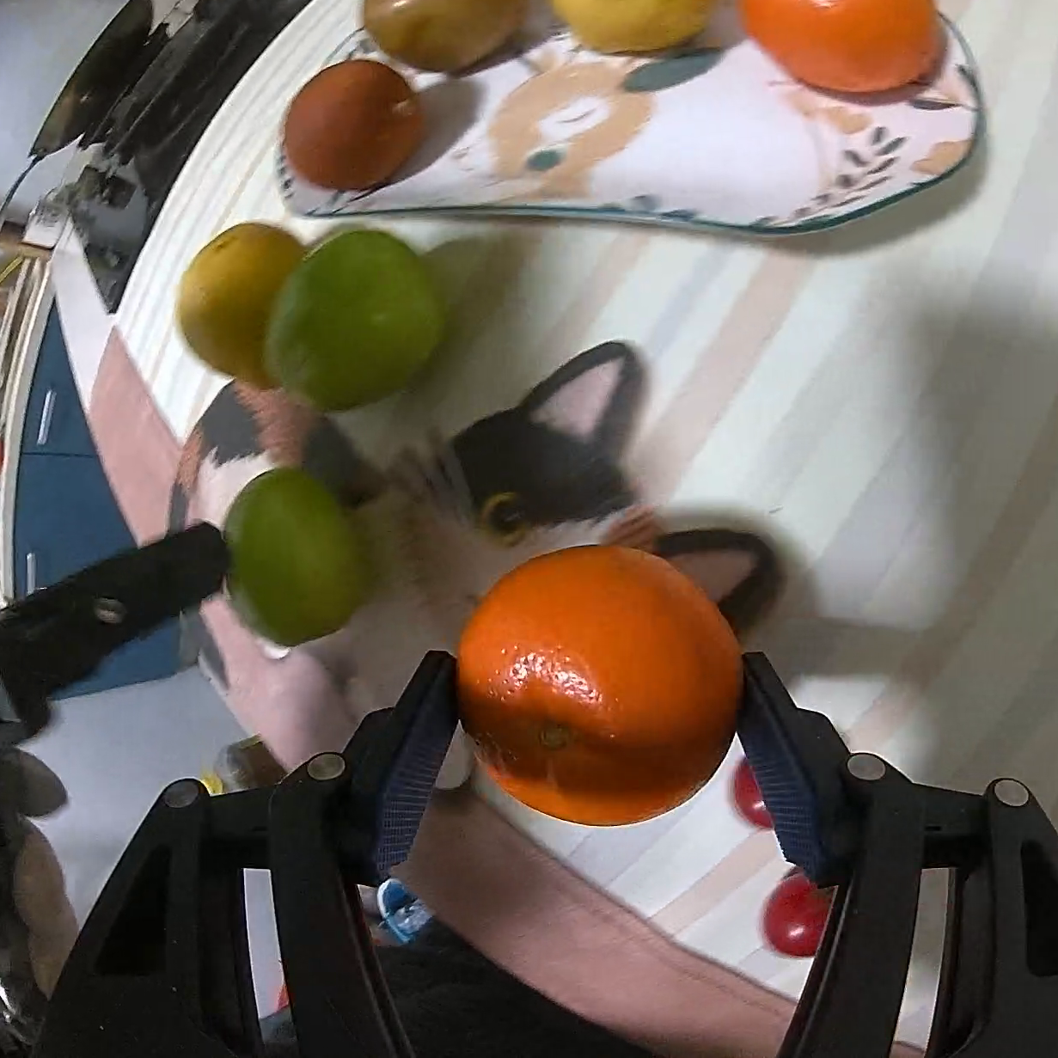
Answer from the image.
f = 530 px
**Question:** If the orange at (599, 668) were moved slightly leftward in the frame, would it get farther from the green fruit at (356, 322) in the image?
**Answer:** No.

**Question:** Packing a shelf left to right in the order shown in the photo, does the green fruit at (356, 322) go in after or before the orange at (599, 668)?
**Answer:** Before.

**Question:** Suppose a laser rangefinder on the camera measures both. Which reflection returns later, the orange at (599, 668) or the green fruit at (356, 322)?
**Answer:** The green fruit.

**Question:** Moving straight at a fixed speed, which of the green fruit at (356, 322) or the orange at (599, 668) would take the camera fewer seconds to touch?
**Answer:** The orange.

